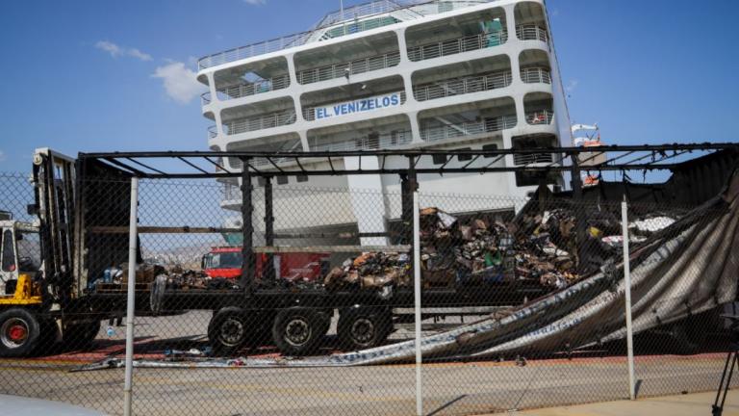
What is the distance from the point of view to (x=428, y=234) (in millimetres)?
10133

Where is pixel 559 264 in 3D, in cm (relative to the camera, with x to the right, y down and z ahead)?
(366, 108, 973)

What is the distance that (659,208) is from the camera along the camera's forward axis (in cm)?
800

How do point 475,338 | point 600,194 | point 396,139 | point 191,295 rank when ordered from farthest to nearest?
point 396,139 → point 600,194 → point 191,295 → point 475,338

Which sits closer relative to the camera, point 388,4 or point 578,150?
point 578,150

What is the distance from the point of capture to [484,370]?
23.8 ft

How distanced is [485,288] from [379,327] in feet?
6.57

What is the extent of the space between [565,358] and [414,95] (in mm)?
22062

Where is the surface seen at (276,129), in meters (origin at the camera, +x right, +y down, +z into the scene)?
(-5.65, -4.77, 30.75)

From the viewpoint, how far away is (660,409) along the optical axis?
478 cm

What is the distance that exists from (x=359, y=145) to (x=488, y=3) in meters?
10.6

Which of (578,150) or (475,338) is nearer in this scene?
(475,338)

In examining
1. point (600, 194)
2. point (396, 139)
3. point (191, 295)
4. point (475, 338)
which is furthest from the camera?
point (396, 139)

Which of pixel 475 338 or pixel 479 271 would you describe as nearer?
pixel 475 338

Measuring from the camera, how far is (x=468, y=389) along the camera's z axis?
19.6 ft

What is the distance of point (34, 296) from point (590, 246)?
34.3 ft

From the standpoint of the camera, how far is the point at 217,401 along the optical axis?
18.4 feet

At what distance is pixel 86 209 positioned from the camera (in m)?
8.91

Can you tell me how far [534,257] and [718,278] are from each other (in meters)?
2.98

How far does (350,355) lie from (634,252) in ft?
14.6

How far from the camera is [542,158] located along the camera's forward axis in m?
26.2

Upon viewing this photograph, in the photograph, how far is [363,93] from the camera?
98.8ft

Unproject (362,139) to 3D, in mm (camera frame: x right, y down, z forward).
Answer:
(-434, -4139, 30406)
